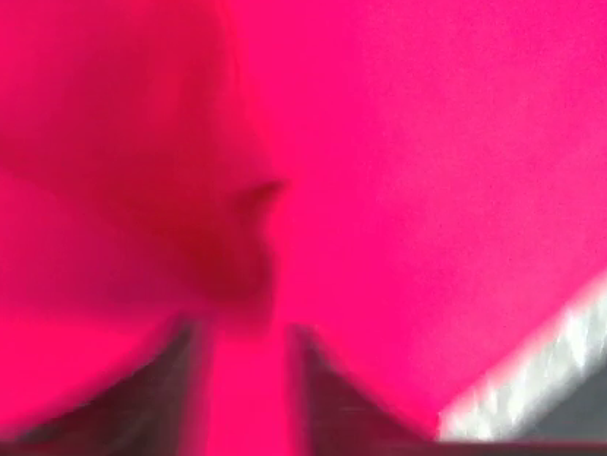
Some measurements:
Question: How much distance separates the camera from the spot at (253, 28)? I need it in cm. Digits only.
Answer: 19.1

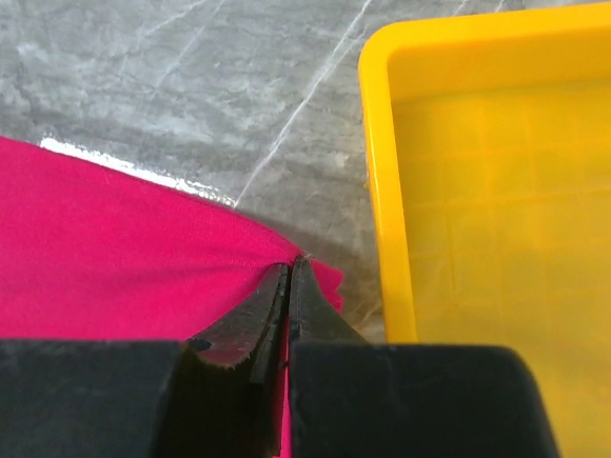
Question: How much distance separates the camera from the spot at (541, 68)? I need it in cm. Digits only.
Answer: 20.3

